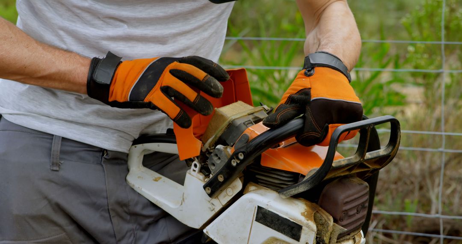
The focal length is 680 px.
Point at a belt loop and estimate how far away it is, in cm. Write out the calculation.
Position in the image: (55, 153)
Endpoints: (54, 170), (57, 135)
Size in the image = sqrt((57 - 54)**2 + (170 - 135)**2) = 35 px
Physical size ~ 5.6 cm
Distance = focal length * physical size / size in the image = 680 * 5.6 / 35 = 108.8 cm
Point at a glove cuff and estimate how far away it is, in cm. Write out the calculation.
Position in the image: (102, 76)
Endpoints: (94, 98), (109, 52)
Size in the image = sqrt((109 - 94)**2 + (98 - 52)**2) = 48 px
Physical size ~ 7.5 cm
Distance = focal length * physical size / size in the image = 680 * 7.5 / 48 = 106.2 cm
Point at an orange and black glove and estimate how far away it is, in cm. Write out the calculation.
Position in the image: (156, 83)
Endpoints: (87, 81), (223, 87)
Size in the image = sqrt((223 - 87)**2 + (87 - 81)**2) = 136 px
Physical size ~ 20.2 cm
Distance = focal length * physical size / size in the image = 680 * 20.2 / 136 = 101.0 cm
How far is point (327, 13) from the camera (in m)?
1.210
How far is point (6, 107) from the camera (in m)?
1.147
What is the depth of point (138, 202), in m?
1.154
